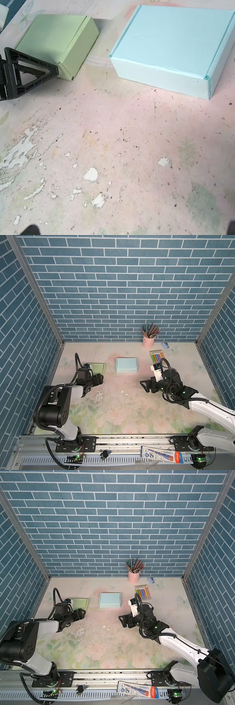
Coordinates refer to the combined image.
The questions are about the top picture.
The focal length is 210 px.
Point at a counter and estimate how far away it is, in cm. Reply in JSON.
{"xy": [149, 129], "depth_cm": 28.6}
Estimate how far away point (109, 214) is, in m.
0.255
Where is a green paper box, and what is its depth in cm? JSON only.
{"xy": [58, 43], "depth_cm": 37.8}
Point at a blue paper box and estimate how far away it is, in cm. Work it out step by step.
Location: (174, 40)
Edge pixels: (162, 88), (183, 7)
Span in pixels = √((183 - 162)² + (88 - 7)²) = 84 px
Physical span ≈ 11.3 cm
Depth = focal length × physical span / span in pixels = 210 × 11.3 / 84 = 28.2 cm
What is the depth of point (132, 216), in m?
0.245
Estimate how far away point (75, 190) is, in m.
0.286
